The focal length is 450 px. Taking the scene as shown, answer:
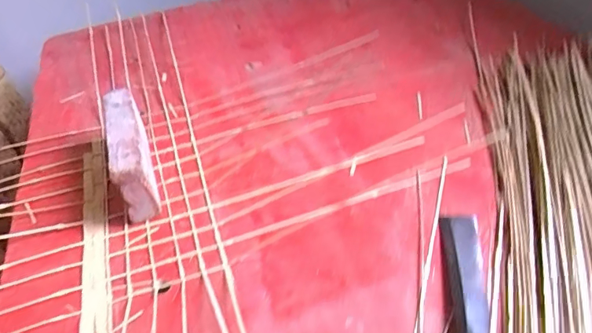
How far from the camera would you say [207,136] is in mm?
874

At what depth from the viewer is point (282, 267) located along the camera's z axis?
0.64m

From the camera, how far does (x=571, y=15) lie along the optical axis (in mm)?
1237

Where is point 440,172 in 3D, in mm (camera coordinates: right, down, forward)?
(236, 10, 735)

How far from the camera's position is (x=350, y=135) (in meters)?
0.84

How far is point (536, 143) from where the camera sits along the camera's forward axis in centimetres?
76.5

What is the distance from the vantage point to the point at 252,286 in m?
0.62

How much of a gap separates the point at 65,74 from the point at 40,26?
0.41 meters

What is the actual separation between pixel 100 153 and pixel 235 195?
0.30m

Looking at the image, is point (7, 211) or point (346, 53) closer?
point (7, 211)

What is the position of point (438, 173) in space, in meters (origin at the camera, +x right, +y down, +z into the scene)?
(0.234, 0.012, 0.737)

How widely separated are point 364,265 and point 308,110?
37.8 centimetres

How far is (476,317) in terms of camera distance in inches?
20.98

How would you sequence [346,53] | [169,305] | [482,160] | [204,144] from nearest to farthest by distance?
[169,305]
[482,160]
[204,144]
[346,53]

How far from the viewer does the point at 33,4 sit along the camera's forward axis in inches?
54.38

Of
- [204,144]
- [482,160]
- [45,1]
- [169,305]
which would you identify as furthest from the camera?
[45,1]

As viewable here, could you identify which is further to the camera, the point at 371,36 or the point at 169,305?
the point at 371,36

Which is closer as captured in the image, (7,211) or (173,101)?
(7,211)

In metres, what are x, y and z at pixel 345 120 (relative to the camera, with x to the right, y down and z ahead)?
(0.094, -0.088, 0.862)

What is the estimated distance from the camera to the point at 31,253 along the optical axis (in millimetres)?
701

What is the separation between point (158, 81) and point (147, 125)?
16.5 centimetres

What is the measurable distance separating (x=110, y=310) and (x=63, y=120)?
1.654ft

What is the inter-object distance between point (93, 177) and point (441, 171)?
1.970ft
